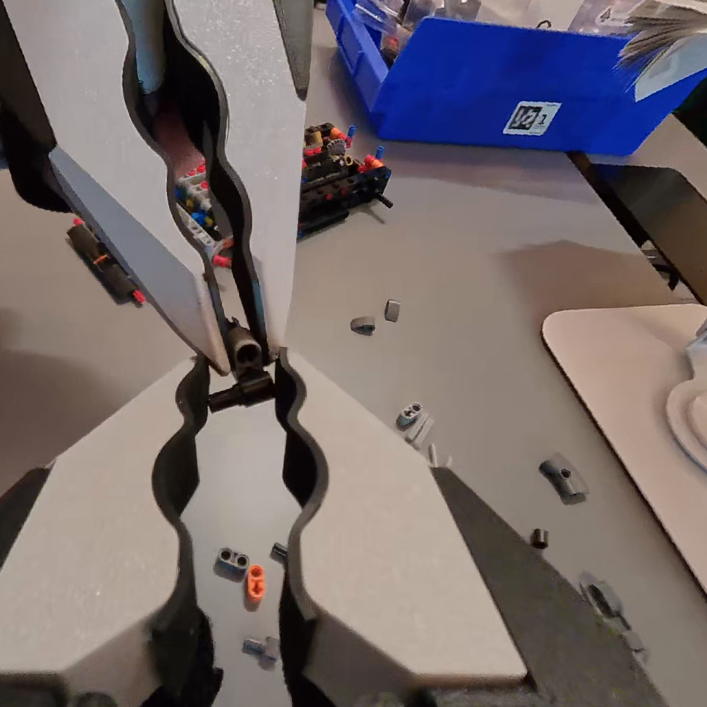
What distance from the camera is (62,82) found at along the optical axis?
122 millimetres

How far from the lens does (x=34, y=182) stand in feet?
0.493

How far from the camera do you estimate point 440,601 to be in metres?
0.072

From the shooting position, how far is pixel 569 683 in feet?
0.214

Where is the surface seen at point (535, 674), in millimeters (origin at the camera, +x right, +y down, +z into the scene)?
(20, 37, 66)

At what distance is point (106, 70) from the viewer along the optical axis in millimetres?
126

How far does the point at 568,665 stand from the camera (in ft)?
0.221

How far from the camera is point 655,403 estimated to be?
0.401 metres

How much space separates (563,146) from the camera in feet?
1.980

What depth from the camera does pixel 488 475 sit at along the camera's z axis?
328 mm

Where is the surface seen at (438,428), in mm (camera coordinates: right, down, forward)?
(46, 46, 340)
